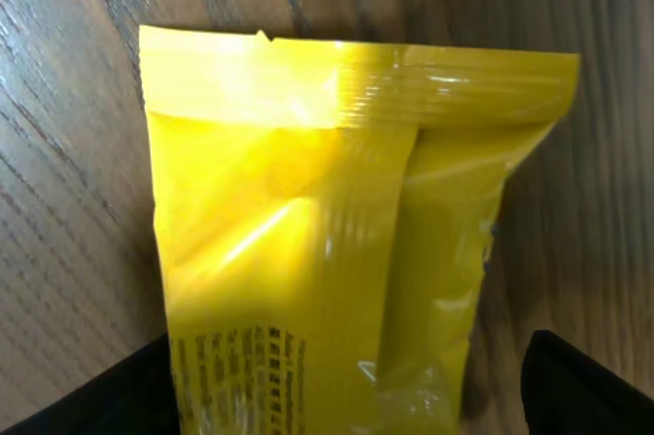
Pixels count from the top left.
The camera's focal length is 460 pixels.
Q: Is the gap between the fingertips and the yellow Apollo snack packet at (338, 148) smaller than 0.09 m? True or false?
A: True.
